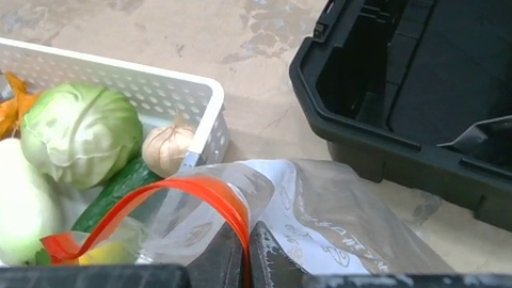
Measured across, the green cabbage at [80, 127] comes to 8.9 cm.
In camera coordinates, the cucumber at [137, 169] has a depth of 39.5 cm.
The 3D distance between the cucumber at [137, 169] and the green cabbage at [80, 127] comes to 6.0 cm.
